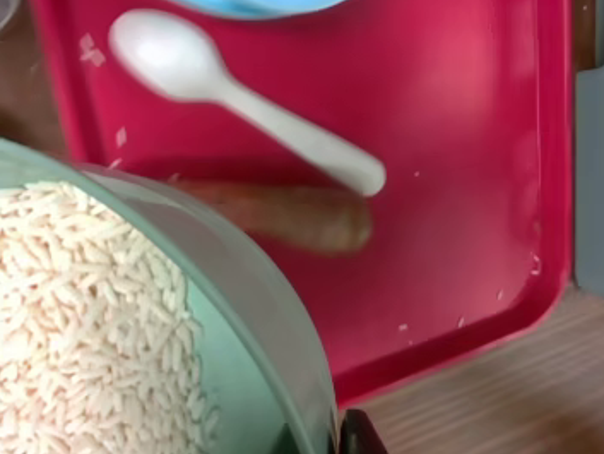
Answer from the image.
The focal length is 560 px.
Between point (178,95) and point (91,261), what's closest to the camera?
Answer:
point (91,261)
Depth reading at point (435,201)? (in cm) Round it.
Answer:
34 centimeters
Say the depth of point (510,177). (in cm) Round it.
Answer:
36 centimeters
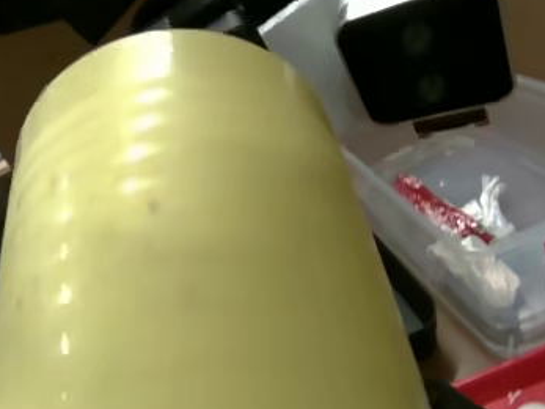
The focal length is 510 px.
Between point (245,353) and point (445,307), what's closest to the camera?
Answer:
point (245,353)
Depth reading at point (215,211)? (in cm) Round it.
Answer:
7 centimeters
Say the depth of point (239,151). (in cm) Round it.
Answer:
8 centimeters
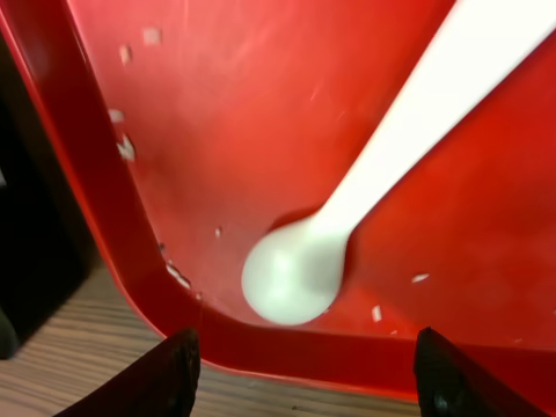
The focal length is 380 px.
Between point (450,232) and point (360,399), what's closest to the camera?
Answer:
point (450,232)
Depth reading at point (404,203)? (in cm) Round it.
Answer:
11 centimeters
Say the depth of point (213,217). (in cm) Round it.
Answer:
15 centimeters
